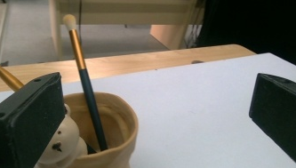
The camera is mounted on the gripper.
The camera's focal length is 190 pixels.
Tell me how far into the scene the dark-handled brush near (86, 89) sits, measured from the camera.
16.0 centimetres
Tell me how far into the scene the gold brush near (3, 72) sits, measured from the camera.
11.9 centimetres
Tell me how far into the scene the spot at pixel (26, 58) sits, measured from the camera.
153.2 centimetres
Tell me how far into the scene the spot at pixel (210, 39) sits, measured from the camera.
150.3 centimetres
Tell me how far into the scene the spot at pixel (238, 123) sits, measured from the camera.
29.7 centimetres
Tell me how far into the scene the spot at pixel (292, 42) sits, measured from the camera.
106.9 centimetres
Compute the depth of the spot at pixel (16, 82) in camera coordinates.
12.1 centimetres
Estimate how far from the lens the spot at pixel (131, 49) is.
200.7 centimetres
